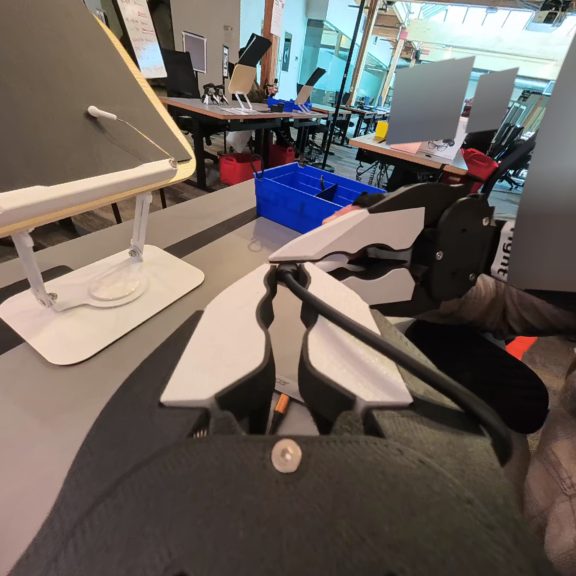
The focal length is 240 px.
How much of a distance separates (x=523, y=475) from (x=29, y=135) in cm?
60.6

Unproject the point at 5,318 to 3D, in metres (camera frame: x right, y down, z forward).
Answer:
(-0.357, 0.039, 0.305)

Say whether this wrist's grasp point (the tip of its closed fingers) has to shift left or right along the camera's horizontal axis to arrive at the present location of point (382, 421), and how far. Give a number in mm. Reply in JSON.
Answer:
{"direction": "right", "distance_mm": 23}

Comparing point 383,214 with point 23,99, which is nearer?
point 383,214

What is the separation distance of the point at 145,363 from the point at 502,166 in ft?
9.11

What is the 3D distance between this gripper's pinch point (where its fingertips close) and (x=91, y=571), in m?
0.12

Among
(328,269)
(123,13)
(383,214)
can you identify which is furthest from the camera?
(123,13)

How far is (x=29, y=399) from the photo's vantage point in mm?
246

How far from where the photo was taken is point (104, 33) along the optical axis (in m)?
0.32

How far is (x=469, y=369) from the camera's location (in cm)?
33.7

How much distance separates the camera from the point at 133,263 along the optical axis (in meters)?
0.41

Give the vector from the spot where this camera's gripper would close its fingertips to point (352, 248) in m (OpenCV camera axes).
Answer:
(0.038, -0.013, 0.002)

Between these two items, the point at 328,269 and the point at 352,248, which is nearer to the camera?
the point at 352,248

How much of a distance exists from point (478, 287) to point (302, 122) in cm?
365.1

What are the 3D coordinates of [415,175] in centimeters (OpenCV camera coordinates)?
(134.0, -119.1, 254.9)

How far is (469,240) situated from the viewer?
16.8 cm

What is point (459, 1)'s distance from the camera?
4.58 metres

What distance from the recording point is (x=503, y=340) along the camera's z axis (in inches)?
16.17

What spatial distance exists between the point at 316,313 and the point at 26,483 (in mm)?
294

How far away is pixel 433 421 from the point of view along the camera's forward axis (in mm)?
58

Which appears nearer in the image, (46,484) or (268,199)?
(46,484)

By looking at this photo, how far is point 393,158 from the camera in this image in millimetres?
1629

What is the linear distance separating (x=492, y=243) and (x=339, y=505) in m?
0.20

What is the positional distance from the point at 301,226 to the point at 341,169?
4.05 meters

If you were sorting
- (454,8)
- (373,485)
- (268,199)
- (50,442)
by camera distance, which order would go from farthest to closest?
(454,8) → (268,199) → (50,442) → (373,485)

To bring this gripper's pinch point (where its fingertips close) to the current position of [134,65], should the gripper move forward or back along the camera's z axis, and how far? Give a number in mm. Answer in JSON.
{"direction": "forward", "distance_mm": 196}

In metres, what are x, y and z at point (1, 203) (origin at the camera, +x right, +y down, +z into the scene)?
(-0.220, -0.065, 0.185)
